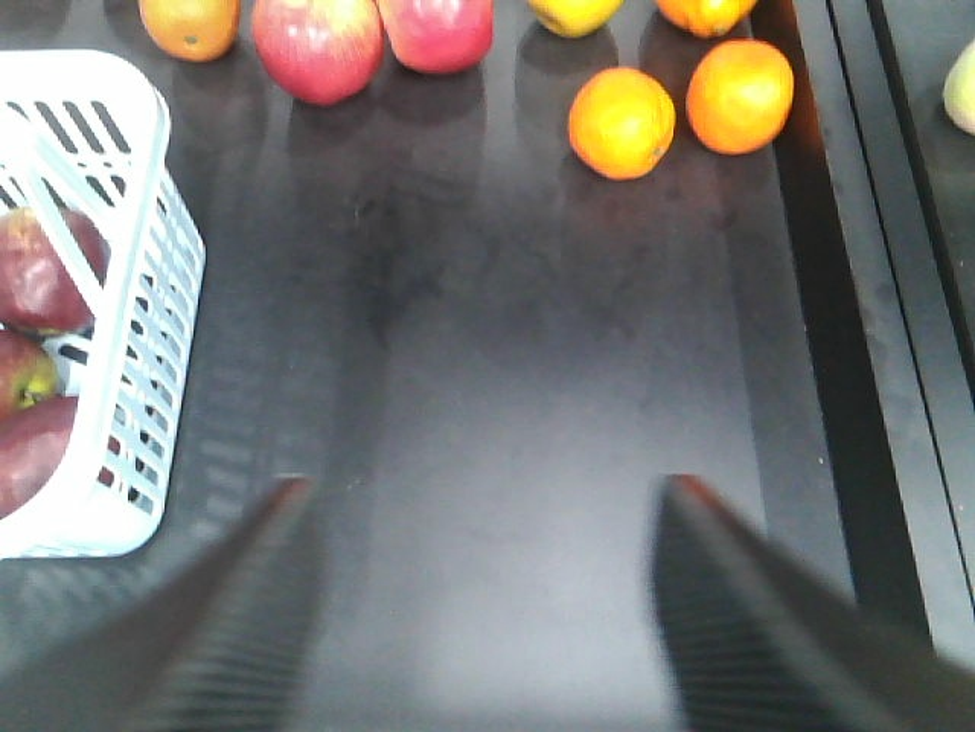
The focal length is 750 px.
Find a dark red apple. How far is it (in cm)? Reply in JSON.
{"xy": [320, 46], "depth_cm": 52.9}
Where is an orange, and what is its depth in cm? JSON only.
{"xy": [620, 113], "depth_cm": 50.9}
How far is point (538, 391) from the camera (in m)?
0.493
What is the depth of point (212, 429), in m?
0.483
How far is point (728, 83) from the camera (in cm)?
51.8
